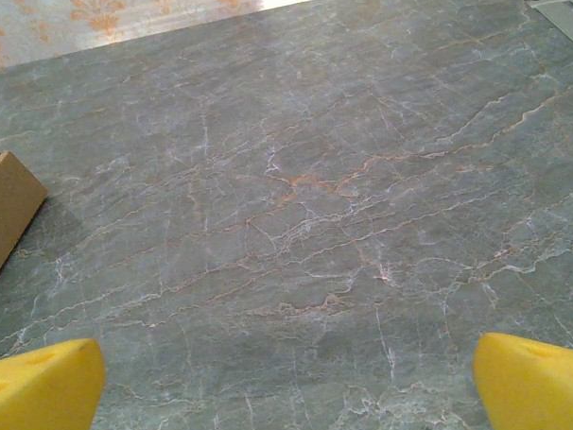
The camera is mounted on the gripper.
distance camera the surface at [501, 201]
19.3 centimeters
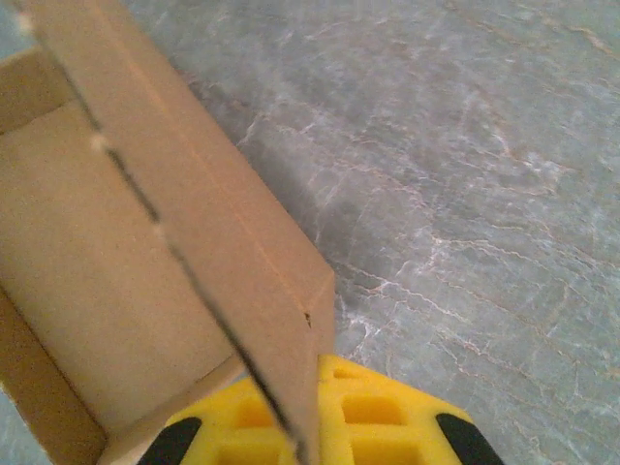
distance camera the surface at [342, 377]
8.0 centimeters
